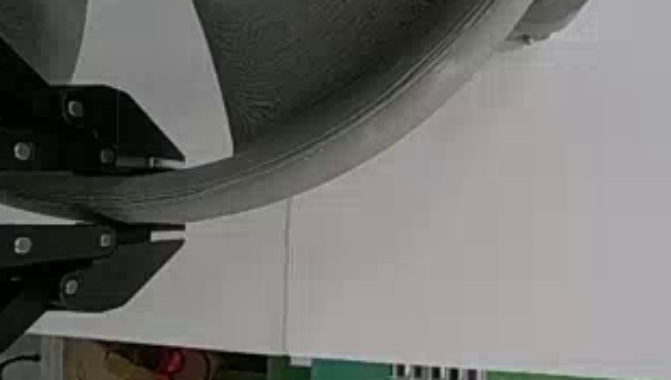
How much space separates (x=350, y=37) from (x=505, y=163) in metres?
0.270

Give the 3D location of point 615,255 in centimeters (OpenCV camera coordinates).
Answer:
(22.3, 5.2, 35.2)

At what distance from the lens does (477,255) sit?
376mm

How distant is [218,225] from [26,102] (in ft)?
1.046

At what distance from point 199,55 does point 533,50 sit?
295mm

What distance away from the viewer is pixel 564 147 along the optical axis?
14.32 inches

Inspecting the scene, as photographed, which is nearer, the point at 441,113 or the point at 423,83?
the point at 423,83

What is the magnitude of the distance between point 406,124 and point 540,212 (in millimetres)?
289

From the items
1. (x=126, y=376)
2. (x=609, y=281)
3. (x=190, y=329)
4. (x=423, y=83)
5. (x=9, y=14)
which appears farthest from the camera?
(x=126, y=376)

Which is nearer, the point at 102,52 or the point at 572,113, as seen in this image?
the point at 572,113

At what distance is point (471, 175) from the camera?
1.245 ft

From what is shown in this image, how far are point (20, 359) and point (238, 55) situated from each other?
0.858 metres

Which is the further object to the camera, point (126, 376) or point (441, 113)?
point (126, 376)

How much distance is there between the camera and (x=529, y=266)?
1.203ft

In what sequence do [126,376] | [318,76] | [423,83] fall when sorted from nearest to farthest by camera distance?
[423,83]
[318,76]
[126,376]

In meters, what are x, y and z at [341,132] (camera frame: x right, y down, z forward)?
(0.002, -0.014, 0.117)

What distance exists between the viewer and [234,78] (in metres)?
0.149

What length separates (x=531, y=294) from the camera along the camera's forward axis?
0.366m

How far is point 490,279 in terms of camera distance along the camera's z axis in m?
0.373

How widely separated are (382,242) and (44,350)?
69.3 centimetres

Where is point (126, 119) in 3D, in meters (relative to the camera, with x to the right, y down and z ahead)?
(-0.057, -0.019, 0.132)

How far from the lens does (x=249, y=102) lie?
148mm

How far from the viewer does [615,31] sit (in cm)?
35.8
